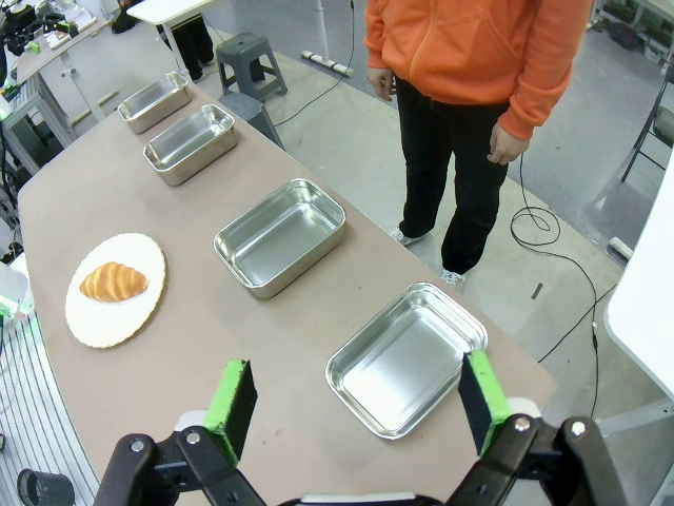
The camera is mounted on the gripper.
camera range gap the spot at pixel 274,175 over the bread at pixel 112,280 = 12.7 cm
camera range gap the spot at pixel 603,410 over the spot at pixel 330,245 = 54.4 cm
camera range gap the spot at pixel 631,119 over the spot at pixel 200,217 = 121.2 cm
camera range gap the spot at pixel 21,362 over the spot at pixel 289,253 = 11.7 cm
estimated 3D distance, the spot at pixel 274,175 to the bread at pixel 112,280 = 34.2 cm
